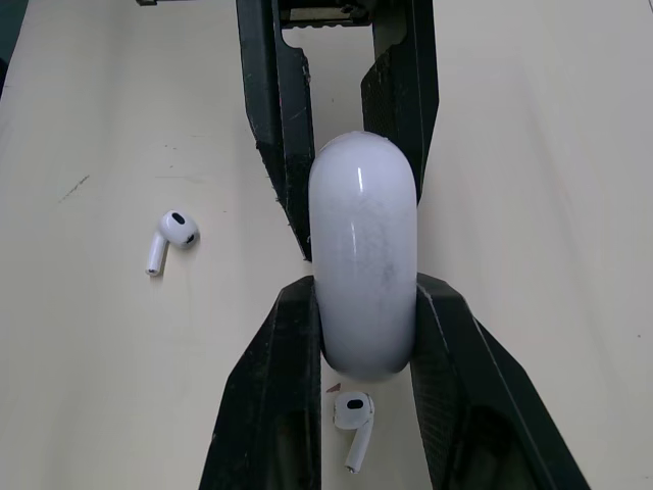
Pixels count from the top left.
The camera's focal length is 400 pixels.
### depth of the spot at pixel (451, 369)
The spot at pixel (451, 369) sits about 64mm away.

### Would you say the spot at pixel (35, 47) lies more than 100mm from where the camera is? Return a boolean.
true

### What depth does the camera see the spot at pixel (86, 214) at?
I'd say 184mm.

